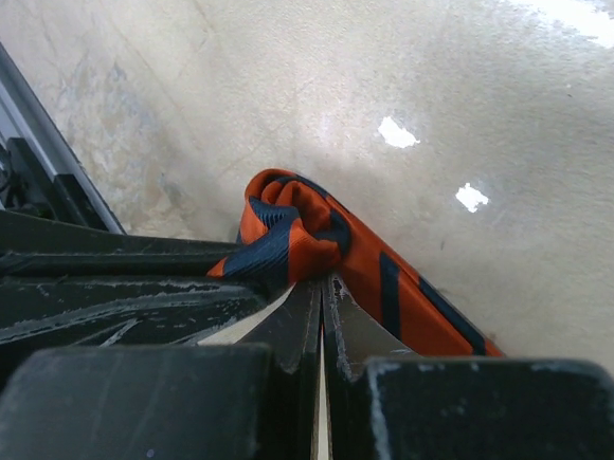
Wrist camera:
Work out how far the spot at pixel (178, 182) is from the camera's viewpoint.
0.222 m
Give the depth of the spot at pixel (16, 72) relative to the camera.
0.353 m
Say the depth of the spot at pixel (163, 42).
0.215 m
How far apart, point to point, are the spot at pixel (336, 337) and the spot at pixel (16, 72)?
0.395 m
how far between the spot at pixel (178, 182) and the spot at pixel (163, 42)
0.072 m
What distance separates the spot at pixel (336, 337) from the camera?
0.086 m
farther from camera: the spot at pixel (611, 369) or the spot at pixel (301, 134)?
the spot at pixel (301, 134)
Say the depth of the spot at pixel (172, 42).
0.210 m
